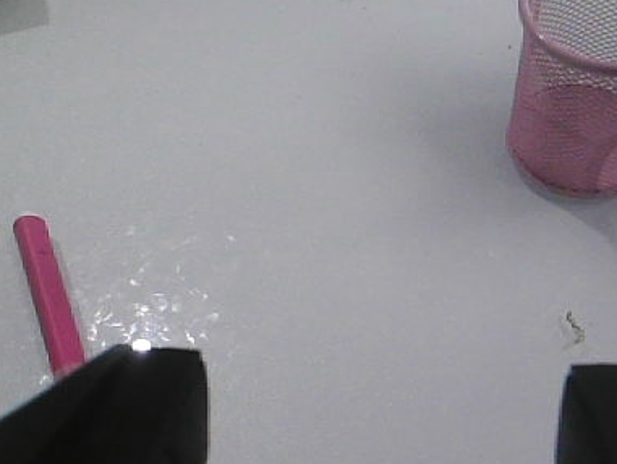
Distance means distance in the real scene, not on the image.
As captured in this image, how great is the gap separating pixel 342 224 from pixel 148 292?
0.105 metres

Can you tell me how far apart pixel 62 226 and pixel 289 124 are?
13.5cm

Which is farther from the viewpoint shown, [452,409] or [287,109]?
[287,109]

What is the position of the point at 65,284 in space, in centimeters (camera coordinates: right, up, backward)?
(-12.2, -2.7, -42.1)

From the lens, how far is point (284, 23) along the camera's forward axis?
1.689 ft

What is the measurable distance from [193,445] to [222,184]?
34.4cm

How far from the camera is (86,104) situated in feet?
1.615

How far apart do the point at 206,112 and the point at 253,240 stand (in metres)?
0.098

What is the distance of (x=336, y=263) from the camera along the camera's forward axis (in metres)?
0.409

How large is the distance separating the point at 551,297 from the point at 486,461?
8.9 cm

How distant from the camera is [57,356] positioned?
38.3 cm

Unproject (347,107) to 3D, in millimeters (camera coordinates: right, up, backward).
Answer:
(23, 73, -468)

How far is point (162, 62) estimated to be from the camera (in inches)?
19.93

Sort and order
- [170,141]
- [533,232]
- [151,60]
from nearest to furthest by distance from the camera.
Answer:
[533,232] → [170,141] → [151,60]

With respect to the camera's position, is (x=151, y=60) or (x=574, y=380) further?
(x=151, y=60)

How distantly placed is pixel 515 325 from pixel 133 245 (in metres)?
0.202

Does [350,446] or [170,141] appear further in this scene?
[170,141]

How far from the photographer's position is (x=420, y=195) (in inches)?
16.81

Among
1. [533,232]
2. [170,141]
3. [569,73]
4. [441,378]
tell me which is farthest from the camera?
[170,141]

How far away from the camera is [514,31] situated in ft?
1.605

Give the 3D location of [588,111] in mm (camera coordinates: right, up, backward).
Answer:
(131, 56, -360)

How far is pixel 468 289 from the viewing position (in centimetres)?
39.1

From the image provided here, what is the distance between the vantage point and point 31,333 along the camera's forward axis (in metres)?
0.407
